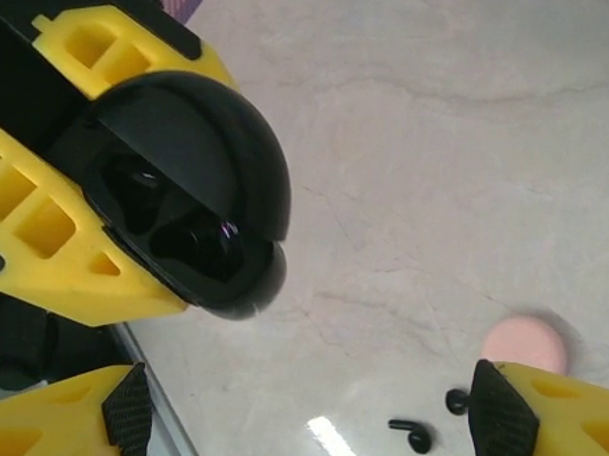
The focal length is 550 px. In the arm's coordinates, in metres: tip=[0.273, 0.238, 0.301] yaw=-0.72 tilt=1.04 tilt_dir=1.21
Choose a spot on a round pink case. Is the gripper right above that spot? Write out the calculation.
Round pink case: pixel (526, 343)
Where the gripper would land: (569, 445)
Offset right in the image ≈ -0.010 m
Offset up in the image ≈ 0.057 m
Image right, in the arm's axes = (cos(yaw), sin(yaw)) = (cos(-0.72), sin(-0.72)) = (0.752, -0.659)
Image up, in the arm's axes = (-sin(yaw), cos(yaw)) = (0.659, 0.752)
Move = offset right × image right + offset up × image up = -0.010 × (0.752, -0.659) + 0.057 × (0.659, 0.752) = (0.030, 0.049) m
Target = tip + move = (0.273, 0.238) + (0.030, 0.049) = (0.303, 0.287) m
Distance to move = √(0.030² + 0.049²) = 0.057 m
Lined up (within 0.02 m)? 0.057 ≥ 0.02, so no
